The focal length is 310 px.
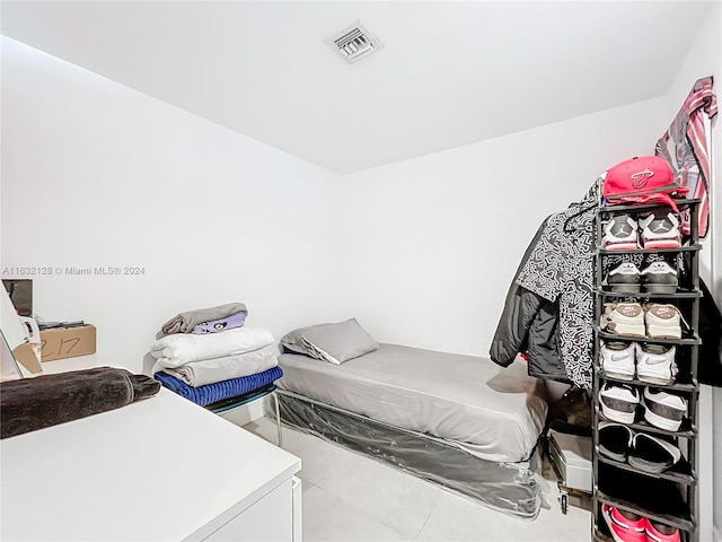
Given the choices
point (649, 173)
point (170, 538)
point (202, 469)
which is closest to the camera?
point (170, 538)

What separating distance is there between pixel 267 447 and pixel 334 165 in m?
2.81

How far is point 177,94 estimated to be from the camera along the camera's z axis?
1899 millimetres

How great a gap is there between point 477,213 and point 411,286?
0.88 meters

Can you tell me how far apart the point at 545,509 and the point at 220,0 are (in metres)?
2.77

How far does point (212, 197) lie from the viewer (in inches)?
87.8

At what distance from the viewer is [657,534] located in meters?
1.20

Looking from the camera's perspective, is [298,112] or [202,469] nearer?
[202,469]

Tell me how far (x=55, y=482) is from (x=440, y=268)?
2.59 m

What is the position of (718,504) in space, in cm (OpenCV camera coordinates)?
(144, 94, 124)

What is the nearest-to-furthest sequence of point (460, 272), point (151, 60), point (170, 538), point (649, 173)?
1. point (170, 538)
2. point (649, 173)
3. point (151, 60)
4. point (460, 272)

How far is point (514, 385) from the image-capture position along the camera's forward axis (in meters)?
1.90

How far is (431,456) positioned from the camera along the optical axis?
1.75 m

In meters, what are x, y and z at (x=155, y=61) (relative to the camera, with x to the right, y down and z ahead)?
(-1.08, -1.10, 1.62)

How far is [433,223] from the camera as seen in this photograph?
283 cm

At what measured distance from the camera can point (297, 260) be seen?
9.43ft

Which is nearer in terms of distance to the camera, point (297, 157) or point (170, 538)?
point (170, 538)

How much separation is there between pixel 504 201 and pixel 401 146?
98 cm

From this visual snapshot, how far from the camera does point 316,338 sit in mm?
2498

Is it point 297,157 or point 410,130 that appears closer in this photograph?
point 410,130

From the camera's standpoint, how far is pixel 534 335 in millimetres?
1555

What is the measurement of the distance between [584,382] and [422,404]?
820 millimetres

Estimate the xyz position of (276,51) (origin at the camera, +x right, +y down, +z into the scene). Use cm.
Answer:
(-42, -110, 154)
